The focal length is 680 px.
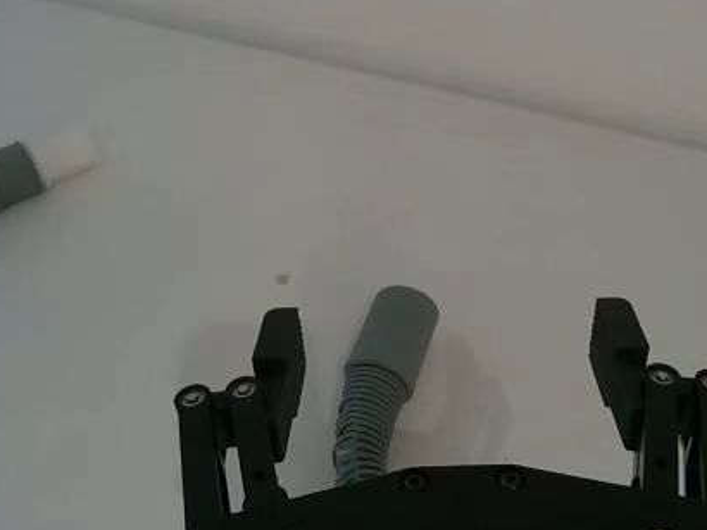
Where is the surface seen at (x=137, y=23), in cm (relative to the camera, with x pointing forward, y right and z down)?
(44.0, -13.7, -15.4)

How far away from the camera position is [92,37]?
0.425m

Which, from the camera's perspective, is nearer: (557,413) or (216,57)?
(557,413)

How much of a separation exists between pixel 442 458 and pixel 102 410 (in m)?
0.132

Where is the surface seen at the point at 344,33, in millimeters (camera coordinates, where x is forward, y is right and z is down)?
(416, -5, -143)

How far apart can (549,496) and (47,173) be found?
1.008 feet

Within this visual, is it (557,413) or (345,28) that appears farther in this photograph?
(345,28)

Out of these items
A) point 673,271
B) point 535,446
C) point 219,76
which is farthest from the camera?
point 219,76

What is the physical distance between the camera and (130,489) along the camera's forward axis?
0.833ft

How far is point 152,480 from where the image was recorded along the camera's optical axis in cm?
25.6

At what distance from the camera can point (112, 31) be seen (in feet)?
1.413

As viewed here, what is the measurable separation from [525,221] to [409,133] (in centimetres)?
8.5

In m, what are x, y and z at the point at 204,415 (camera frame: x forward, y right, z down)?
(0.149, -0.031, 0.032)

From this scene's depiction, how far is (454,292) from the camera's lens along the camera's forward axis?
1.019 feet

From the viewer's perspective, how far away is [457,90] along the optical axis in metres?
0.419

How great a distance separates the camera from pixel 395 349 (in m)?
0.247

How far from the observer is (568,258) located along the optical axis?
1.066 ft

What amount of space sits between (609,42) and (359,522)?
1.082ft

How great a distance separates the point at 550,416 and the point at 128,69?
30.5cm

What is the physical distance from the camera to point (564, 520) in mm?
107

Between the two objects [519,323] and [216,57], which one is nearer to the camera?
[519,323]

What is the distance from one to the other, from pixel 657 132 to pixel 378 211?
0.187 m

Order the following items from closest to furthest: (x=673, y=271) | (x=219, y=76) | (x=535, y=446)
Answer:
(x=535, y=446)
(x=673, y=271)
(x=219, y=76)
